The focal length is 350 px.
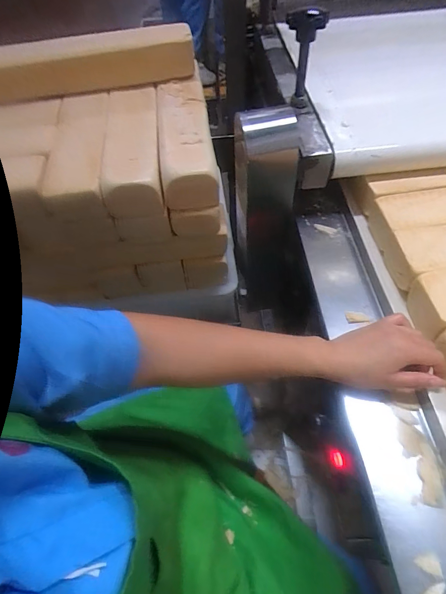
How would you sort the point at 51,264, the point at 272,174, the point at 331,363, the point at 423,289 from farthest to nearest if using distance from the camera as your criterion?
the point at 272,174, the point at 51,264, the point at 423,289, the point at 331,363

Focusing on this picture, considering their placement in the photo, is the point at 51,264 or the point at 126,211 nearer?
the point at 126,211

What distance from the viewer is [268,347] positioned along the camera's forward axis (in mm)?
397

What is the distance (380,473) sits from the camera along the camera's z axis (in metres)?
0.367

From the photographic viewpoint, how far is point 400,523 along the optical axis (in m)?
0.339

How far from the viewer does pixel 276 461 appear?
114.7cm

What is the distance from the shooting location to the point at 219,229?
1.761 feet

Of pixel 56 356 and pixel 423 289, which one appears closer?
pixel 56 356

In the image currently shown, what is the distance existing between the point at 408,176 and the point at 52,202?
1.770 ft

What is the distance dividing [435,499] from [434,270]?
0.859ft

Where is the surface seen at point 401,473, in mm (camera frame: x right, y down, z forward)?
(184, 183, 362)

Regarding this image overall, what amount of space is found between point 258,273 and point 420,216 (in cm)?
46.9

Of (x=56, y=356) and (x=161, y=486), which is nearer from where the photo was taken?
(x=56, y=356)

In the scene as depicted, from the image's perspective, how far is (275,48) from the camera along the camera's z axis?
734mm

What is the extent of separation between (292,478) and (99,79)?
104.2 cm

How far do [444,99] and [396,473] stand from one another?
1.005 metres

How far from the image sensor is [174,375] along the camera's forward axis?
15.12 inches

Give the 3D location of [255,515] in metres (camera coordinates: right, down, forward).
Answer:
(0.051, 0.339, 0.545)

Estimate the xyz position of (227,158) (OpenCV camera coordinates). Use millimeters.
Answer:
(13, -419, 1060)

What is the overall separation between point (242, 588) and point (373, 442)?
0.273 m

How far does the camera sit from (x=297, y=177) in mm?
544

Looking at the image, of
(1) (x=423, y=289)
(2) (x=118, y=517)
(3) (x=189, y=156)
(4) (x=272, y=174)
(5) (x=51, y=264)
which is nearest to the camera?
(2) (x=118, y=517)

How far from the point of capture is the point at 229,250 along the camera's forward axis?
2.103 ft
